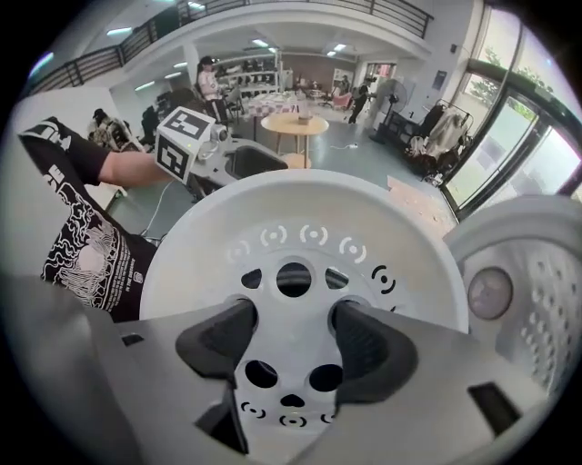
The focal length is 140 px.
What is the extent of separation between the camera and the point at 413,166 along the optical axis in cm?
252.5

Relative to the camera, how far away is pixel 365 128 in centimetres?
356.1

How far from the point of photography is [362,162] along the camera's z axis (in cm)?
232.5

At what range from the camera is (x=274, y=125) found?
107.7 cm

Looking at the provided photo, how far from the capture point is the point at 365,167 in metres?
2.223

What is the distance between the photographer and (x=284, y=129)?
102.8 centimetres

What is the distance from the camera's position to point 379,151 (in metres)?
2.691

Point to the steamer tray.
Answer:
(304, 213)
